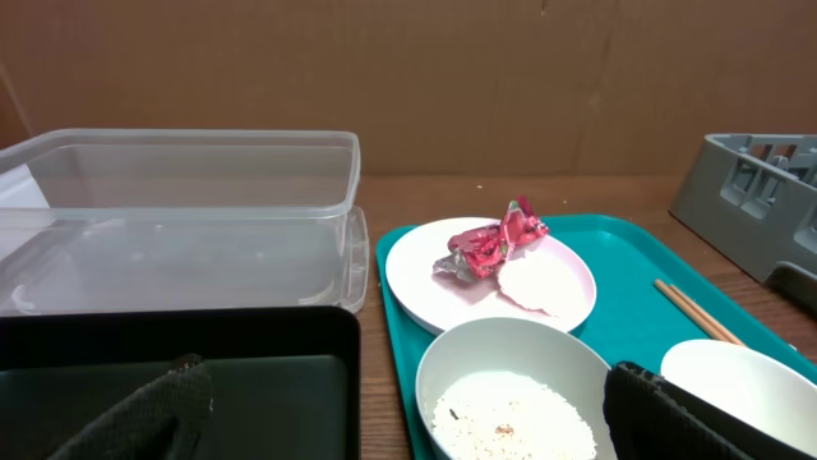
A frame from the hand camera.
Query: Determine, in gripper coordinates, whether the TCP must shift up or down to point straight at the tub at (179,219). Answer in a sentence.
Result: To aim directly at the tub at (179,219), the end effector must shift, in its own frame, down.
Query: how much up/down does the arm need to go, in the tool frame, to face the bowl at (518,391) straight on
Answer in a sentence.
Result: Nudge it 5.6 inches down.
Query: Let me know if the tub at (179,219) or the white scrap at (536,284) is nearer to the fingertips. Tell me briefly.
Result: Should be the tub.
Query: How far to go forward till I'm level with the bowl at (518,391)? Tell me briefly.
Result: 5.0 inches more.
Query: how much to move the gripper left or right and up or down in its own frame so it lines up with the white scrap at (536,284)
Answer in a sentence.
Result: The gripper should go 4.7 inches to the right and 5.6 inches down.
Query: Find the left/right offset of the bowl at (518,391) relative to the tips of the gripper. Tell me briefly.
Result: About 2.9 inches to the right, I think.
